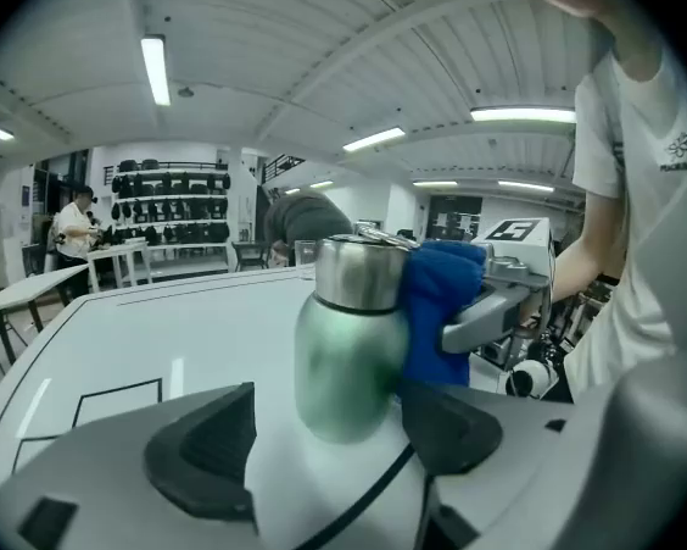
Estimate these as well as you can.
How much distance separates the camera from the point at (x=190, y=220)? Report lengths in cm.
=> 247 cm
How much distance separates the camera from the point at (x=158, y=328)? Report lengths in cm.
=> 19 cm
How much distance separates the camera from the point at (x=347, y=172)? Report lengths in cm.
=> 484 cm
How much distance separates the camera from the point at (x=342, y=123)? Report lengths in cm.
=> 274 cm
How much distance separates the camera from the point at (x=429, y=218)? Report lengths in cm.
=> 517 cm
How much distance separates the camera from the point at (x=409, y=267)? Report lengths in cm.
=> 10 cm
